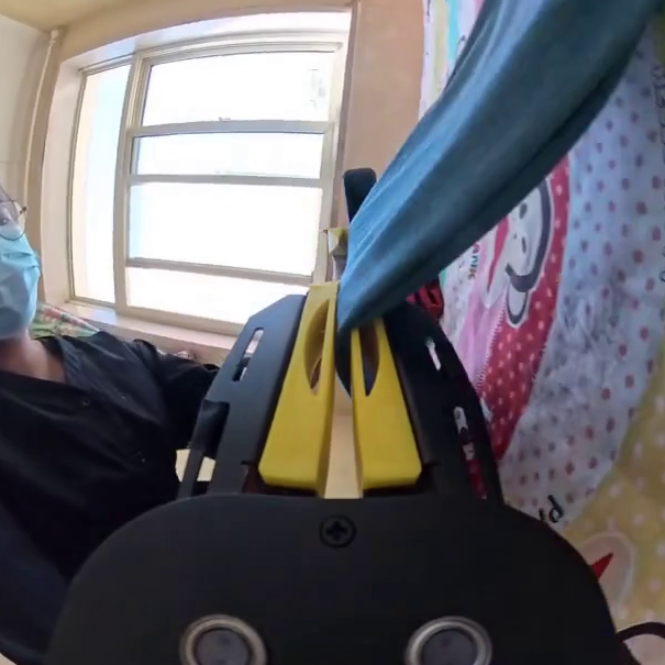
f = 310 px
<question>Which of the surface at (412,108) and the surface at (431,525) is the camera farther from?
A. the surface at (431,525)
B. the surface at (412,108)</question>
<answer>B</answer>
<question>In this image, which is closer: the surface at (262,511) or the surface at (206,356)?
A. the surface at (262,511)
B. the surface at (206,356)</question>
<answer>A</answer>
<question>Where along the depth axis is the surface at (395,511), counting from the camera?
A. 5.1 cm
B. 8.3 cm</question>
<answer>A</answer>
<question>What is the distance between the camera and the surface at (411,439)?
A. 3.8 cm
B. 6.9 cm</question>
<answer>B</answer>
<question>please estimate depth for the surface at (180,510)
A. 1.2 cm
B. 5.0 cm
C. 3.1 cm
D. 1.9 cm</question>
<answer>B</answer>
